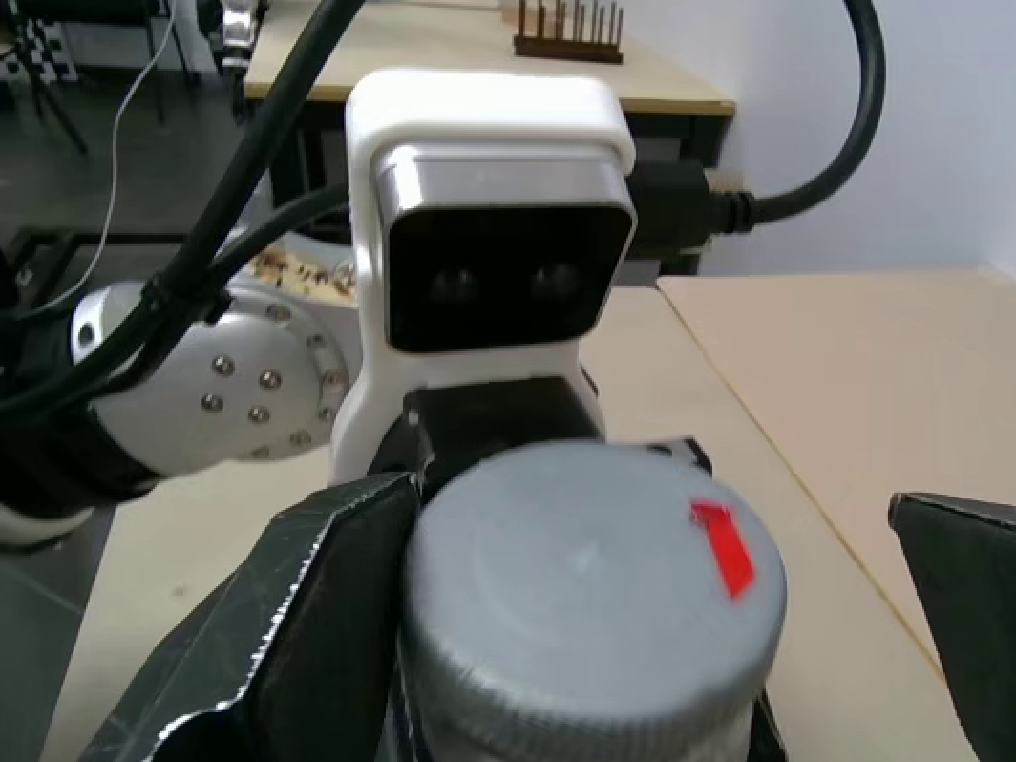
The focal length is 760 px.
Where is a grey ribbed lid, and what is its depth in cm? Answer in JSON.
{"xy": [587, 642], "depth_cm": 7.9}
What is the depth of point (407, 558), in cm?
9.1
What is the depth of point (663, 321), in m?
0.626
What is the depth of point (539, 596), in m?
0.083
